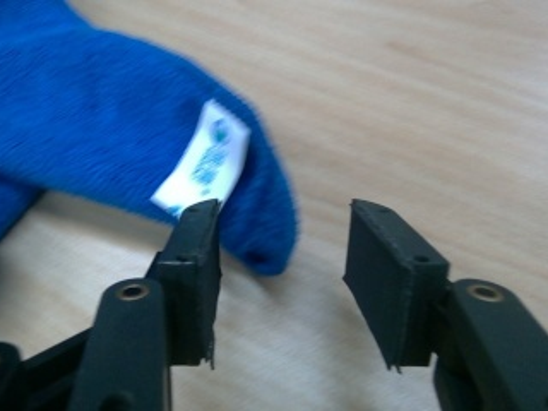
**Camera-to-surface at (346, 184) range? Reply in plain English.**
Depth: 14.5 centimetres.

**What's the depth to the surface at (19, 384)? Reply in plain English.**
That's 5.2 centimetres.

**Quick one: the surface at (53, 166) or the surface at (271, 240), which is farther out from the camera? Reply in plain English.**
the surface at (53, 166)

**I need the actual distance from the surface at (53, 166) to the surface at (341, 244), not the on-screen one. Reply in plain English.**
They're about 10.8 centimetres apart.

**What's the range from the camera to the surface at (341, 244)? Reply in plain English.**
Depth: 13.1 centimetres.

